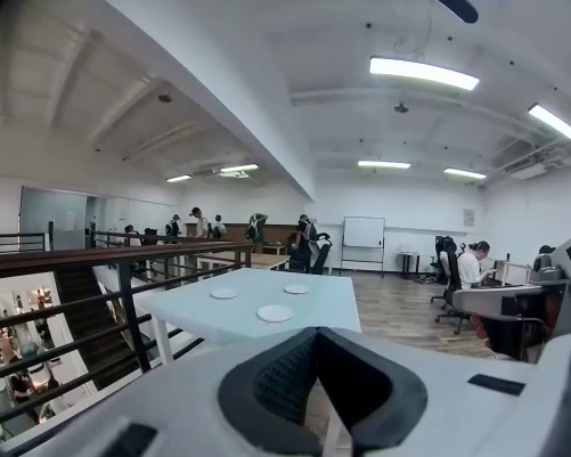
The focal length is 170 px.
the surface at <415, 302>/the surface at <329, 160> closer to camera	the surface at <415, 302>
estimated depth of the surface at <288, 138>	2.76m
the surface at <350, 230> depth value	4.83m
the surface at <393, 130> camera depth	2.99m
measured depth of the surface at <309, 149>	4.12m
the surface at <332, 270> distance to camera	4.97m
